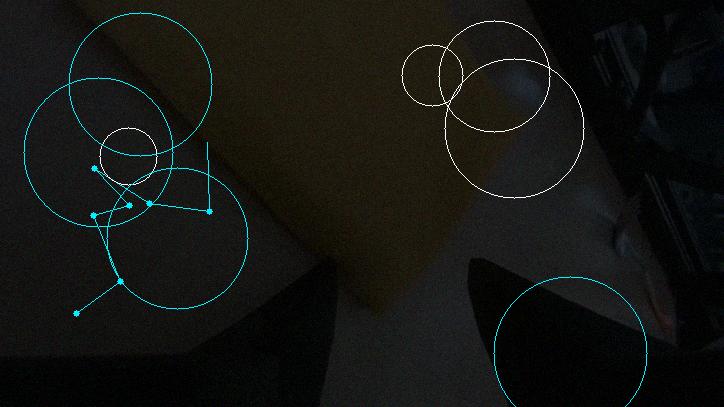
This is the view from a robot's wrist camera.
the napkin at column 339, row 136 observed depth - 12.3 cm.
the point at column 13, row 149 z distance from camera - 7.1 cm.
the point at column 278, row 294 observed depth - 8.2 cm.
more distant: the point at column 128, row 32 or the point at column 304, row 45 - The point at column 304, row 45.
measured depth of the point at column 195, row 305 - 9.0 cm.
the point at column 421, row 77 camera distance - 15.5 cm.
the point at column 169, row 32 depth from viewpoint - 9.1 cm.
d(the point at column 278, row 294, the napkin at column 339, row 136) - 6.0 cm.
